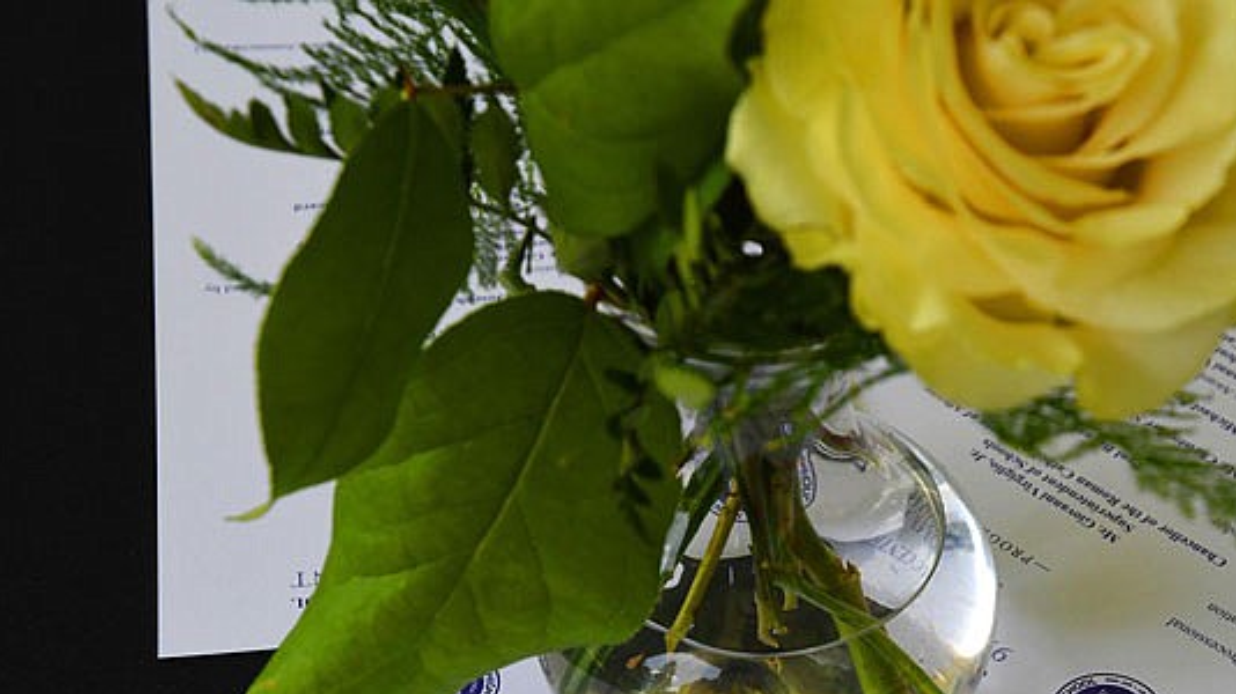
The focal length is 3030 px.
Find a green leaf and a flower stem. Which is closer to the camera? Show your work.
Green leaf: at (468, 535), depth: about 52.4 cm
Flower stem: at (704, 570), depth: about 59.8 cm
Depths: 52.4 < 59.8
Answer: green leaf
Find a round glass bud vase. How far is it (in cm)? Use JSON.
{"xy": [792, 616], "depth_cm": 59.7}
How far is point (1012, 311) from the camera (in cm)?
46.4
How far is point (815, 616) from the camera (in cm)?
59.8
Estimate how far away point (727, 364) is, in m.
0.502
